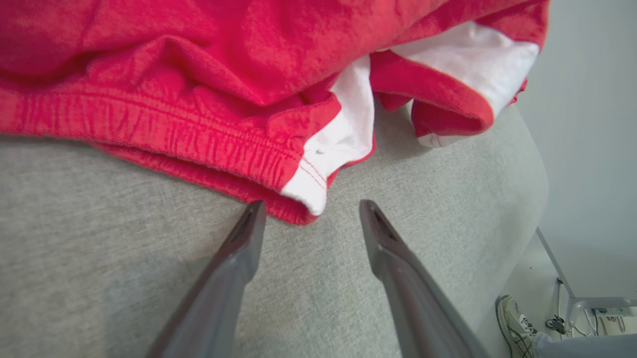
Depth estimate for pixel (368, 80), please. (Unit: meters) 0.125 meters
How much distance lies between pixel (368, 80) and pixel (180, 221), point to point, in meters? 0.108 meters
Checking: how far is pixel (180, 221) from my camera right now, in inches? 3.7 inches
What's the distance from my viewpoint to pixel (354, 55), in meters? 0.095 meters
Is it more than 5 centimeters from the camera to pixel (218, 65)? Yep
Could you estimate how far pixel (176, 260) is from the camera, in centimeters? 9.0 centimeters
